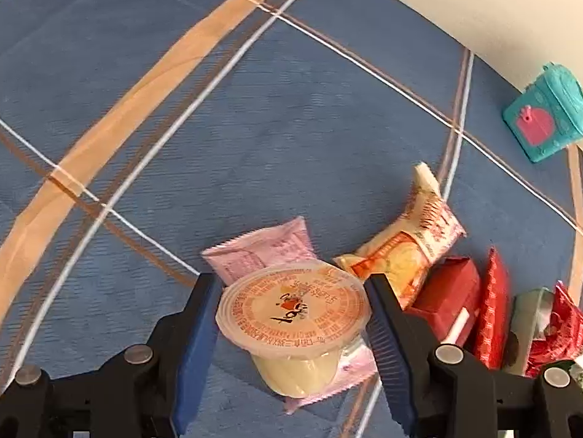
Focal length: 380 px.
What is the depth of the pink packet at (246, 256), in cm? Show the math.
Physical size ~ 5.6 cm
Edge pixels: (212, 268), (308, 237)
Size in pixels = sqrt((308 - 212)**2 + (268 - 237)**2) = 101 px
Distance from the camera = focal length * physical size / size in pixels = 380 * 5.6 / 101 = 21.1 cm
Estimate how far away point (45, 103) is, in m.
0.218
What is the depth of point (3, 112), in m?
0.204
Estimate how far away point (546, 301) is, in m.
0.257
